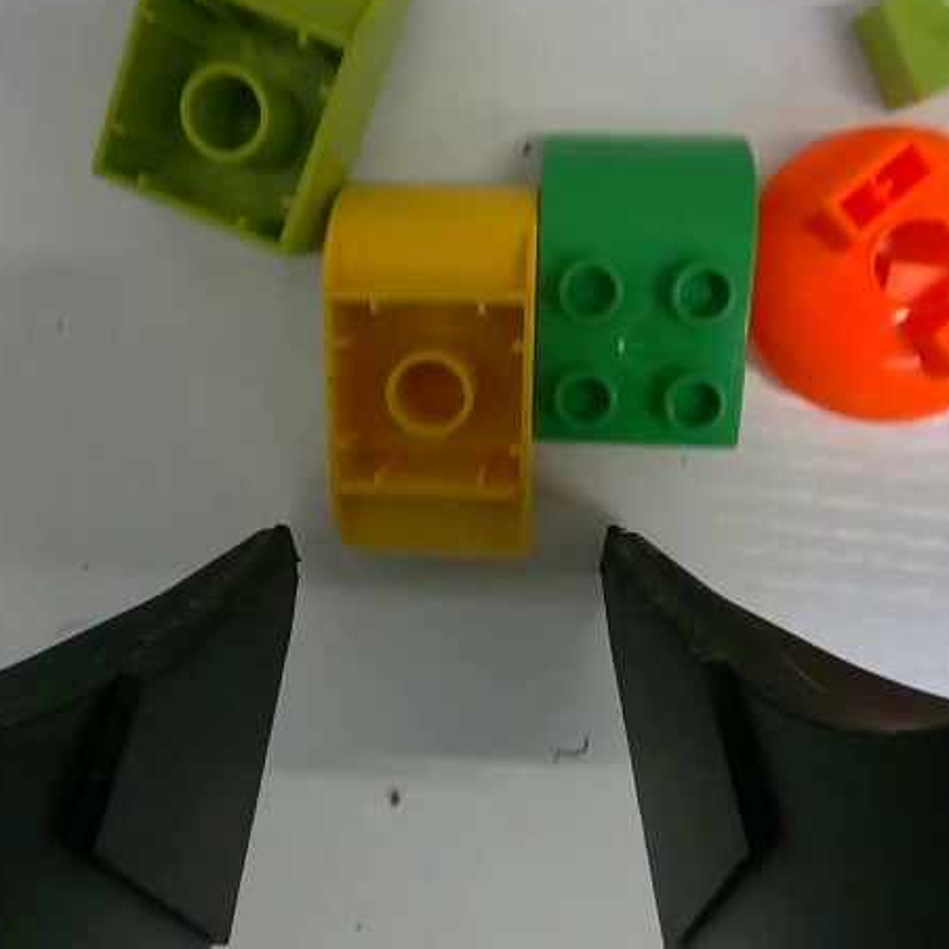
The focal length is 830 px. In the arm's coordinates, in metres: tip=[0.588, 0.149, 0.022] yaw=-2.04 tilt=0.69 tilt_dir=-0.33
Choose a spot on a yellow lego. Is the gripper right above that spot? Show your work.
Yellow lego: pixel (430, 266)
Spot straight below the gripper: (446, 547)
Offset right in the image ≈ 0.001 m
Offset up in the image ≈ 0.050 m
Image right, in the arm's axes = (cos(yaw), sin(yaw)) = (cos(-2.04), sin(-2.04)) = (-0.452, -0.892)
Image up, in the arm's axes = (-sin(yaw), cos(yaw)) = (0.892, -0.452)
Move = offset right × image right + offset up × image up = 0.001 × (-0.452, -0.892) + 0.050 × (0.892, -0.452) = (0.044, -0.023) m
Target = tip + move = (0.588, 0.149) + (0.044, -0.023) = (0.632, 0.126) m
Distance to move = √(0.044² + (-0.023)²) = 0.050 m
Lined up (within 0.02 m)? 0.050 ≥ 0.02, so no
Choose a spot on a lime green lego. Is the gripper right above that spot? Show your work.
Lime green lego: pixel (261, 38)
Spot straight below the gripper: (446, 547)
Offset right in the image ≈ -0.024 m
Offset up in the image ≈ 0.083 m
Image right, in the arm's axes = (cos(yaw), sin(yaw)) = (cos(-2.04), sin(-2.04)) = (-0.452, -0.892)
Image up, in the arm's axes = (-sin(yaw), cos(yaw)) = (0.892, -0.452)
Move = offset right × image right + offset up × image up = -0.024 × (-0.452, -0.892) + 0.083 × (0.892, -0.452) = (0.085, -0.016) m
Target = tip + move = (0.588, 0.149) + (0.085, -0.016) = (0.673, 0.133) m
Distance to move = √(0.085² + (-0.016)²) = 0.086 m
Lined up (within 0.02 m)? 0.086 ≥ 0.02, so no
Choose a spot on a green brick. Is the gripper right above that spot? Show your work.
Green brick: pixel (931, 34)
Spot straight below the gripper: (446, 547)
Offset right in the image ≈ 0.073 m
Offset up in the image ≈ 0.082 m
Image right, in the arm's axes = (cos(yaw), sin(yaw)) = (cos(-2.04), sin(-2.04)) = (-0.452, -0.892)
Image up, in the arm's axes = (-sin(yaw), cos(yaw)) = (0.892, -0.452)
Move = offset right × image right + offset up × image up = 0.073 × (-0.452, -0.892) + 0.082 × (0.892, -0.452) = (0.040, -0.102) m
Target = tip + move = (0.588, 0.149) + (0.040, -0.102) = (0.628, 0.047) m
Distance to move = √(0.040² + (-0.102)²) = 0.110 m
Lined up (within 0.02 m)? 0.110 ≥ 0.02, so no
